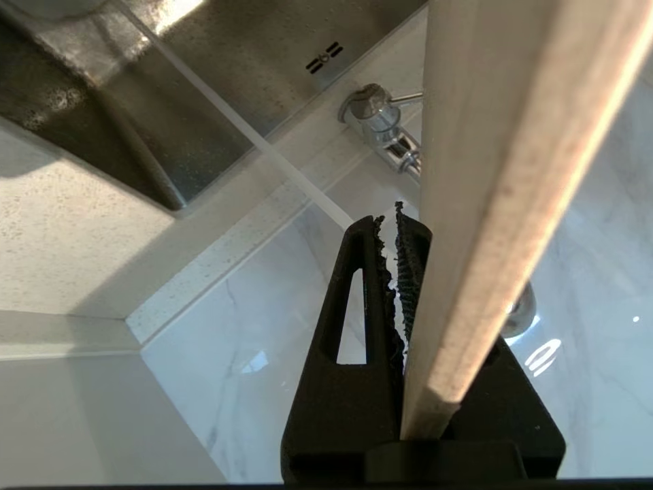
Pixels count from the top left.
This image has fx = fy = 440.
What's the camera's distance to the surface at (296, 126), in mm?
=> Estimated at 523 mm.
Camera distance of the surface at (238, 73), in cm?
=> 53.4 cm or so.
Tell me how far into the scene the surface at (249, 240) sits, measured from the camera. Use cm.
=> About 59.2 cm.
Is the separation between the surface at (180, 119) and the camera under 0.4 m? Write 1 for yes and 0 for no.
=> 0
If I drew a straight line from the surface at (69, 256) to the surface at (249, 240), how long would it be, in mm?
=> Straight line: 219 mm.
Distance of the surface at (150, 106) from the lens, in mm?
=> It's 541 mm away.
